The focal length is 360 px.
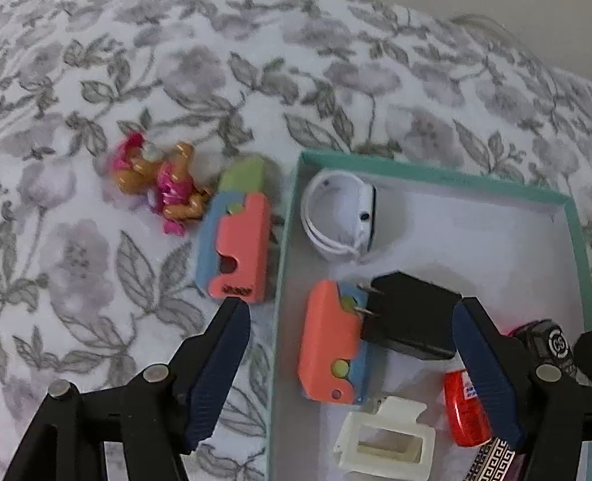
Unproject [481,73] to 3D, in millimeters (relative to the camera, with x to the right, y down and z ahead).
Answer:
(200, -184, 319)

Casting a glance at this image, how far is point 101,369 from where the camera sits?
0.639 ft

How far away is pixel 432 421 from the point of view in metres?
0.192

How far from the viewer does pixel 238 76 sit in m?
0.284

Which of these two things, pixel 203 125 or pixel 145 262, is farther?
pixel 203 125

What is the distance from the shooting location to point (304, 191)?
22.7cm

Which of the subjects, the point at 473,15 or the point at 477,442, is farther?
the point at 473,15

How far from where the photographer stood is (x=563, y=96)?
0.330m

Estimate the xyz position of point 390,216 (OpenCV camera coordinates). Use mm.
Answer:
(67, -16, 244)

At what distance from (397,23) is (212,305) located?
35.2cm

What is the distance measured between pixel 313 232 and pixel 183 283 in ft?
0.295

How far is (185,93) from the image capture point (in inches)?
10.86

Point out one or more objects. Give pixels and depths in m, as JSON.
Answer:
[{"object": "black two-pronged charger", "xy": [412, 314], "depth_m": 0.181}, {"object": "orange block", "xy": [331, 349], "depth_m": 0.189}, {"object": "teal-rimmed box", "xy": [579, 245], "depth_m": 0.218}]

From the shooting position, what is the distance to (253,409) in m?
0.195

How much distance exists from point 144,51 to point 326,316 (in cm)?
30.0

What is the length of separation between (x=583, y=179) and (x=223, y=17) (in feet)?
1.397

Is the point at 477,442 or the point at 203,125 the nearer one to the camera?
the point at 477,442

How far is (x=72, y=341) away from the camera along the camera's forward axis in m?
0.198
